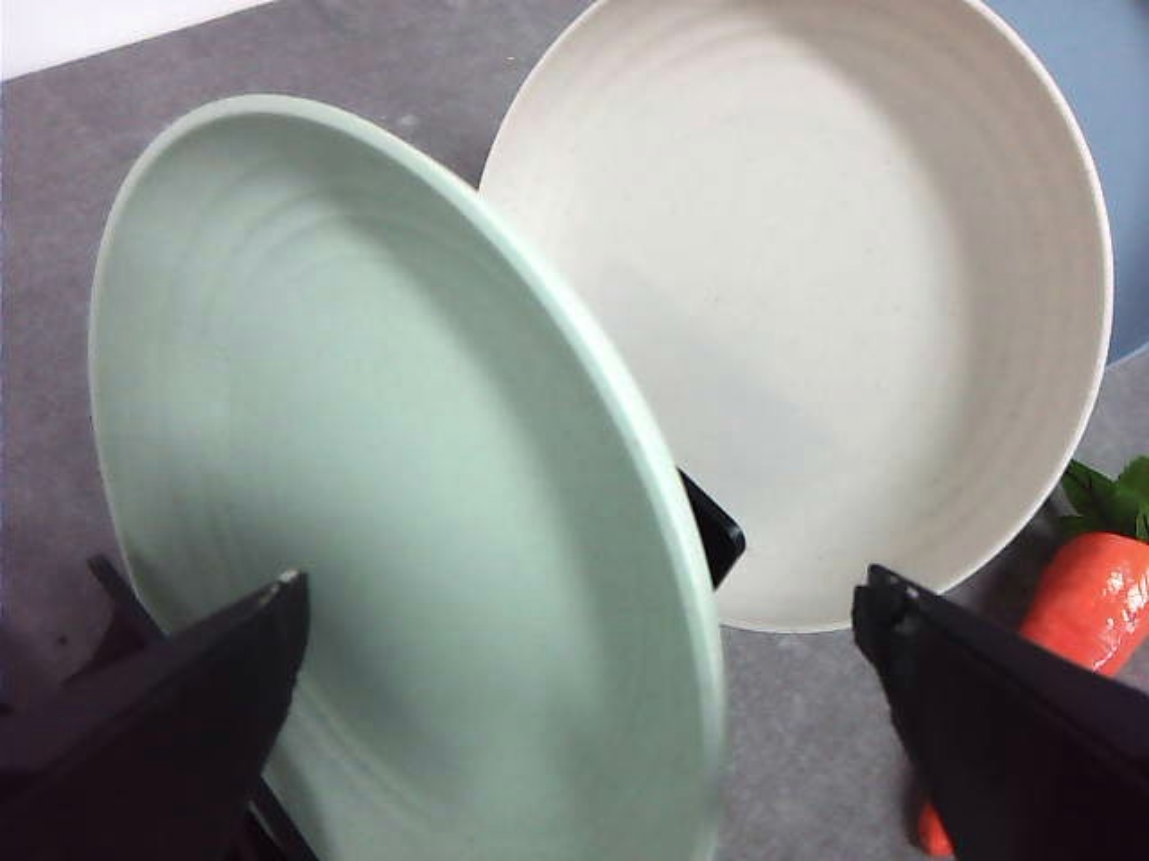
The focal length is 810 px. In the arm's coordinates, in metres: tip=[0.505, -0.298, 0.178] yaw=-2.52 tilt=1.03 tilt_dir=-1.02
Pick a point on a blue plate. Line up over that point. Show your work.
Blue plate: pixel (1090, 43)
Spot straight below the gripper: (568, 679)
Error right in the picture ≈ 0.195 m
Error up in the picture ≈ 0.249 m
Picture right, in the arm's axes = (cos(yaw), sin(yaw)) = (cos(-2.52), sin(-2.52)) = (-0.813, -0.582)
Picture up, in the arm's axes = (-sin(yaw), cos(yaw)) = (0.582, -0.813)
Move = error right × picture right + error up × picture up = 0.195 × (-0.813, -0.582) + 0.249 × (0.582, -0.813) = (-0.014, -0.316) m
Goal = tip + move = (0.505, -0.298) + (-0.014, -0.316) = (0.491, -0.614) m
Length of the move = √((-0.014)² + (-0.316)²) = 0.316 m
Lined up before the move (within 0.02 m)? 0.316 ≥ 0.02, so no
